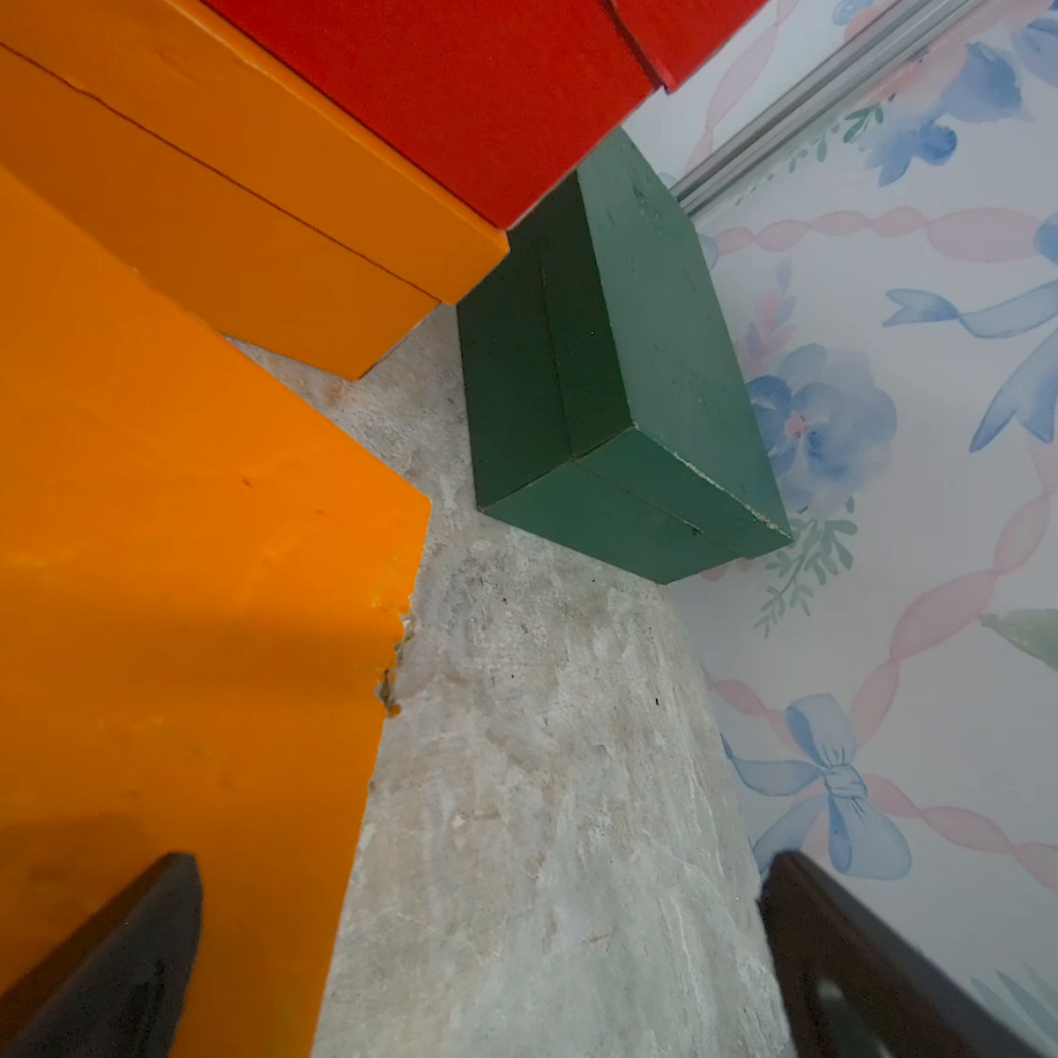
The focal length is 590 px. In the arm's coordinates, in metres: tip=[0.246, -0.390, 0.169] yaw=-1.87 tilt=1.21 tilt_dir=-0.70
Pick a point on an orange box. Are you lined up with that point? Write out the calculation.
Orange box: pixel (37, 567)
Spot straight below the gripper: (350, 887)
Gap right in the picture ≈ -0.068 m
Gap up in the picture ≈ 0.042 m
Picture right, in the arm's axes = (cos(yaw), sin(yaw)) = (cos(-1.87), sin(-1.87)) = (-0.295, -0.956)
Picture up, in the arm's axes = (-sin(yaw), cos(yaw)) = (0.956, -0.295)
Move = gap right × picture right + gap up × picture up = -0.068 × (-0.295, -0.956) + 0.042 × (0.956, -0.295) = (0.060, 0.053) m
New position = tip + move = (0.246, -0.390) + (0.060, 0.053) = (0.306, -0.337) m
Distance to move = √(0.060² + 0.053²) = 0.080 m
Lined up (within 0.02 m)? 0.080 ≥ 0.02, so no
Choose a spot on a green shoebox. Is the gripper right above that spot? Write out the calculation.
Green shoebox: pixel (619, 460)
Spot straight below the gripper: (350, 887)
Gap right in the picture ≈ 0.163 m
Gap up in the picture ≈ 0.207 m
Picture right, in the arm's axes = (cos(yaw), sin(yaw)) = (cos(-1.87), sin(-1.87)) = (-0.295, -0.956)
Picture up, in the arm's axes = (-sin(yaw), cos(yaw)) = (0.956, -0.295)
Move = gap right × picture right + gap up × picture up = 0.163 × (-0.295, -0.956) + 0.207 × (0.956, -0.295) = (0.150, -0.217) m
New position = tip + move = (0.246, -0.390) + (0.150, -0.217) = (0.396, -0.607) m
Distance to move = √(0.150² + (-0.217)²) = 0.264 m
Lined up (within 0.02 m)? 0.264 ≥ 0.02, so no
